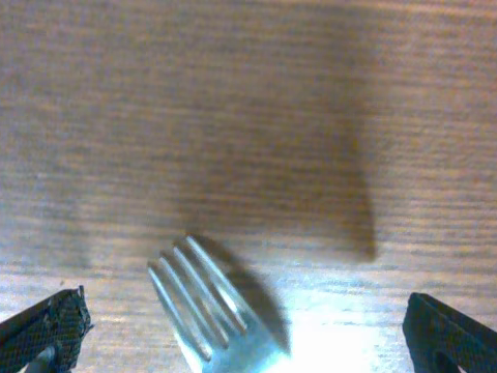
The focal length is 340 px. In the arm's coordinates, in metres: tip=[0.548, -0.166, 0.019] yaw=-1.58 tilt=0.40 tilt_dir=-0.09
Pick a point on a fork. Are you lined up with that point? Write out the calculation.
Fork: pixel (232, 345)
Spot straight below the gripper: (240, 287)
Error right in the image: about -0.003 m
Error up in the image: about -0.019 m
Image right, in the arm's axes = (cos(yaw), sin(yaw)) = (cos(-1.58), sin(-1.58)) = (-0.009, -1.000)
Image up, in the arm's axes = (-sin(yaw), cos(yaw)) = (1.000, -0.009)
Move = error right * image right + error up * image up = -0.003 * (-0.009, -1.000) + (-0.019) * (1.000, -0.009) = (-0.019, 0.003) m
New position = tip + move = (0.548, -0.166) + (-0.019, 0.003) = (0.529, -0.163) m
Distance to move = sqrt((-0.019)^2 + 0.003^2) = 0.019 m
Lined up (within 0.02 m)? 0.019 < 0.02, so yes
